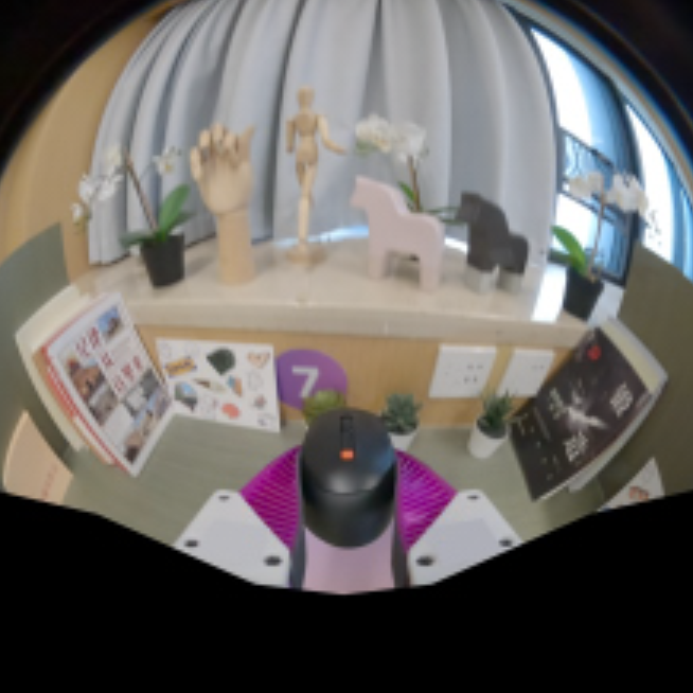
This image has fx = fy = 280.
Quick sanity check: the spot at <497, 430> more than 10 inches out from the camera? Yes
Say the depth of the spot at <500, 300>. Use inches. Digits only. 15
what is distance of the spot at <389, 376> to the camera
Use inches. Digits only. 15
